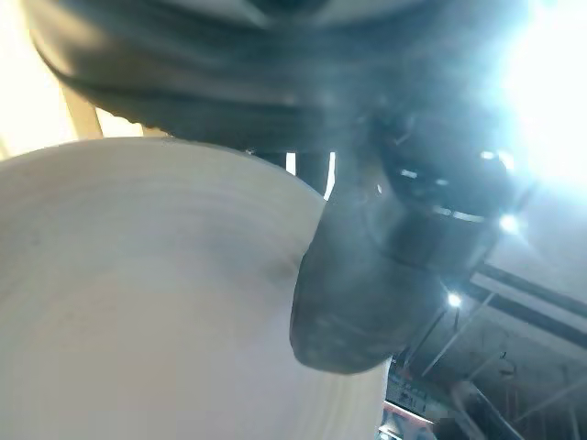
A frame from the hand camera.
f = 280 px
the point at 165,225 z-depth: 12.8 cm
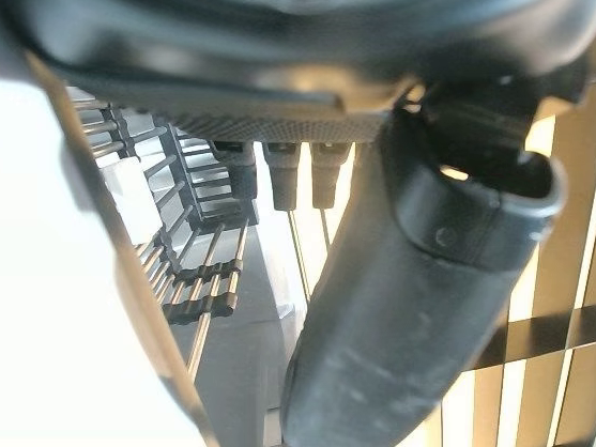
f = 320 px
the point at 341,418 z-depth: 7.3 cm
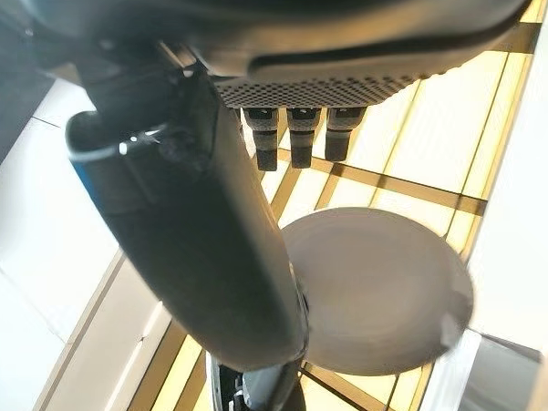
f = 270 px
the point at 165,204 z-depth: 6.0 cm
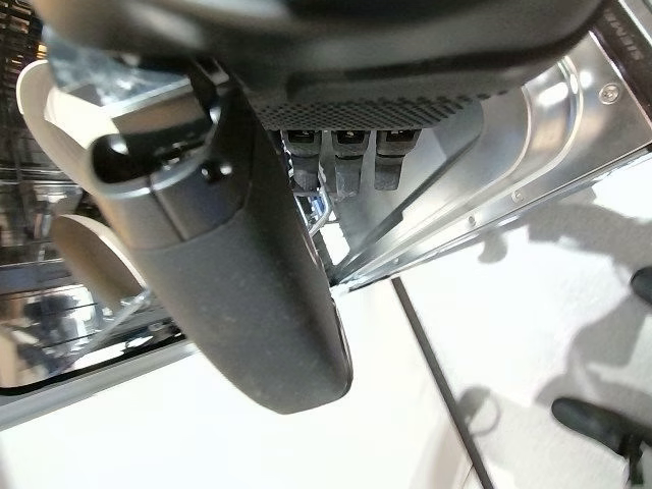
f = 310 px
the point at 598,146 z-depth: 19.5 cm
